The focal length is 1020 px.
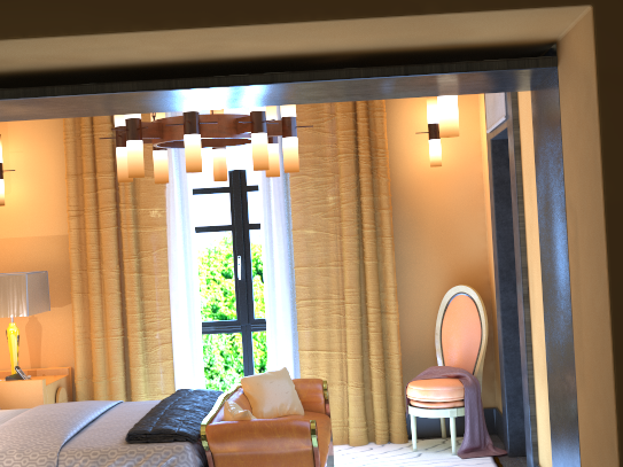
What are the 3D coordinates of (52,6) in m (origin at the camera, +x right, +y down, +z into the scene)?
(-0.75, -0.66, 2.97)

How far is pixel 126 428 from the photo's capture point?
19.0 feet

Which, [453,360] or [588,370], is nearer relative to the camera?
[588,370]

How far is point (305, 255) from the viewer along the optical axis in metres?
7.59

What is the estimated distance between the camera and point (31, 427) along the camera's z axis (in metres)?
5.78

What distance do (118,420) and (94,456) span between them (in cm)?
67

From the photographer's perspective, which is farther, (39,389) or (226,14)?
(39,389)

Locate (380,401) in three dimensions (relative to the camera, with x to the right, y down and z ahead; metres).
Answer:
(0.51, 1.23, 7.49)

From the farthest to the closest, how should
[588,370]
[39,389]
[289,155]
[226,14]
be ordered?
1. [39,389]
2. [289,155]
3. [588,370]
4. [226,14]

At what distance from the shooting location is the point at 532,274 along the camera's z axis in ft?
18.4

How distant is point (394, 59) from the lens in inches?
143

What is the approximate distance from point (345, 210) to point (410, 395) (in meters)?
1.43

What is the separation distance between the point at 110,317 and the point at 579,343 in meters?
4.88

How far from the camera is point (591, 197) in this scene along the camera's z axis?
303cm

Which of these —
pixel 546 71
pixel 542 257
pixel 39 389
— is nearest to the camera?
pixel 546 71

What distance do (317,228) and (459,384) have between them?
1.57 metres

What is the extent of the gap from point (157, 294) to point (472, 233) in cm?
241

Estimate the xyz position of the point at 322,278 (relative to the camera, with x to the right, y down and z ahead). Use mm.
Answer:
(88, 334, 7594)

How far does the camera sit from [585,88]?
3023 mm

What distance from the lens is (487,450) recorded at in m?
7.03

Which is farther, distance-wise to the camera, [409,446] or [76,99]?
[409,446]

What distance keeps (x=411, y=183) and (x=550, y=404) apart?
12.7ft

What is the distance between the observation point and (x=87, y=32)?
9.71 ft
